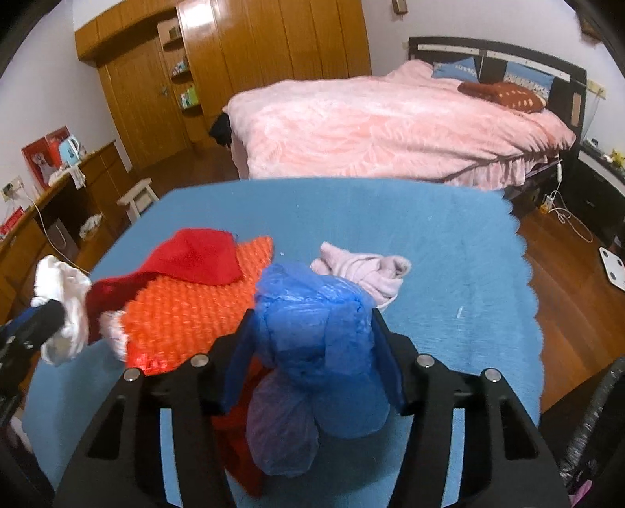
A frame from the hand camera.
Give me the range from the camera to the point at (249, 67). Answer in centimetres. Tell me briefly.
211.3 centimeters.
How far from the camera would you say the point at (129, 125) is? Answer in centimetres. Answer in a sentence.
The depth is 225.6 centimeters.
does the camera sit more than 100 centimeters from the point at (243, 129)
No
